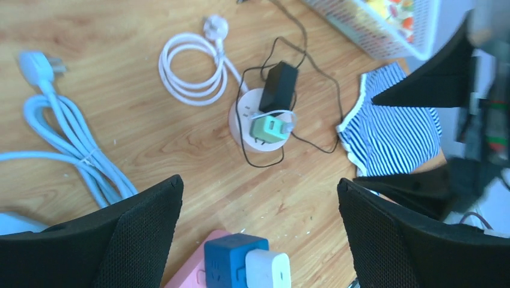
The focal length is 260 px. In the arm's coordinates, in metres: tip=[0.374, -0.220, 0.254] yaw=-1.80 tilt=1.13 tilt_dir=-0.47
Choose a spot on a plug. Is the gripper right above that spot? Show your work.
Plug: pixel (39, 67)
Spot straight below the gripper: (180, 187)
Offset right in the image ≈ -0.165 m
Offset up in the image ≈ 0.122 m
Image right, in the arm's axes = (cos(yaw), sin(yaw)) = (cos(-1.80), sin(-1.80)) = (-0.227, -0.974)
Image up, in the arm's axes = (-sin(yaw), cos(yaw)) = (0.974, -0.227)
Move = offset right × image right + offset up × image up = -0.165 × (-0.227, -0.974) + 0.122 × (0.974, -0.227) = (0.156, 0.133) m
New position = tip + move = (0.374, -0.220) + (0.156, 0.133) = (0.530, -0.087) m
Distance to move = √(0.156² + 0.133²) = 0.205 m
Lined up (within 0.02 m)? 0.205 ≥ 0.02, so no
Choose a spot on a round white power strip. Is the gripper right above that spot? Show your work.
Round white power strip: pixel (255, 145)
Spot straight below the gripper: (180, 187)
Offset right in the image ≈ 0.102 m
Offset up in the image ≈ 0.067 m
Image right, in the arm's axes = (cos(yaw), sin(yaw)) = (cos(-1.80), sin(-1.80)) = (-0.227, -0.974)
Image up, in the arm's axes = (-sin(yaw), cos(yaw)) = (0.974, -0.227)
Move = offset right × image right + offset up × image up = 0.102 × (-0.227, -0.974) + 0.067 × (0.974, -0.227) = (0.042, -0.115) m
New position = tip + move = (0.374, -0.220) + (0.042, -0.115) = (0.416, -0.335) m
Distance to move = √(0.042² + (-0.115)²) = 0.122 m
Lined up (within 0.02 m)? 0.122 ≥ 0.02, so no
